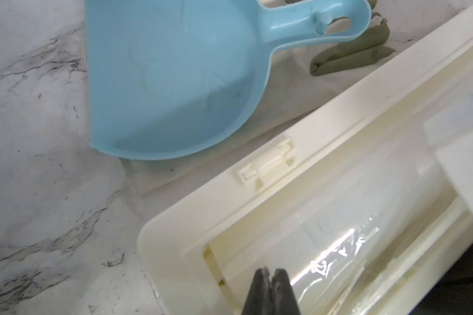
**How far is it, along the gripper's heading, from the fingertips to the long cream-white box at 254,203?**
16 mm

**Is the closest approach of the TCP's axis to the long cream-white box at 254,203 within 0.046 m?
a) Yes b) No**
a)

